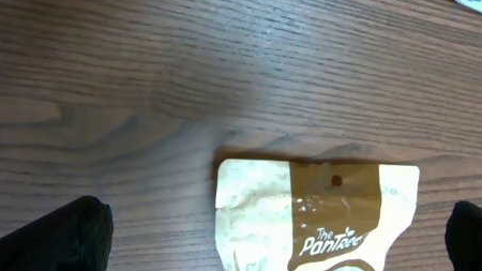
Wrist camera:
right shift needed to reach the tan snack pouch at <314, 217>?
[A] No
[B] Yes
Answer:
[B] Yes
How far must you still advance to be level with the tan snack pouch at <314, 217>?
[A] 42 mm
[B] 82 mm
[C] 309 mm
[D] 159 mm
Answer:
[B] 82 mm
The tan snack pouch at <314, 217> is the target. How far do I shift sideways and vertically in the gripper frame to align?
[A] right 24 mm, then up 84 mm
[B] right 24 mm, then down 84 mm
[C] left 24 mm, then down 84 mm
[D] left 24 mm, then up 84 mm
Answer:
[B] right 24 mm, then down 84 mm
